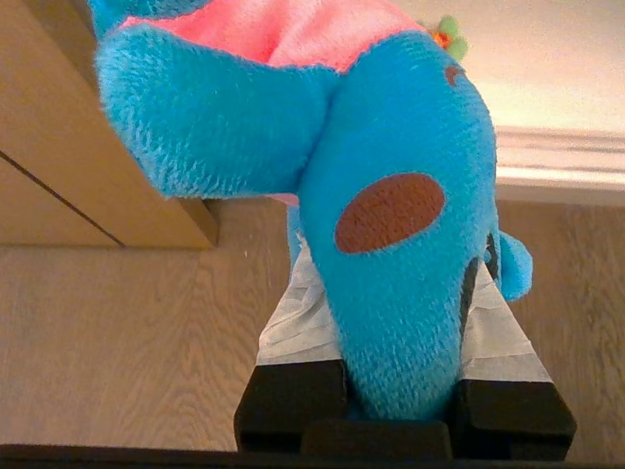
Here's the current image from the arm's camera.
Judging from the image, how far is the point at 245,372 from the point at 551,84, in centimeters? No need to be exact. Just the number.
78
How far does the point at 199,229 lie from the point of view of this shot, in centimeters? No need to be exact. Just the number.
69
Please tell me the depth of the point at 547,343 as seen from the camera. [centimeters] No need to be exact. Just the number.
68
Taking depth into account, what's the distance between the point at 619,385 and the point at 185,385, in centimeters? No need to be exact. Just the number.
72
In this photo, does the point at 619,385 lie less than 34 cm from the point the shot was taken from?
no
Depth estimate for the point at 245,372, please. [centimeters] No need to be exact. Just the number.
70
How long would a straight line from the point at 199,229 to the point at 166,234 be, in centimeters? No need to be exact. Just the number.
7
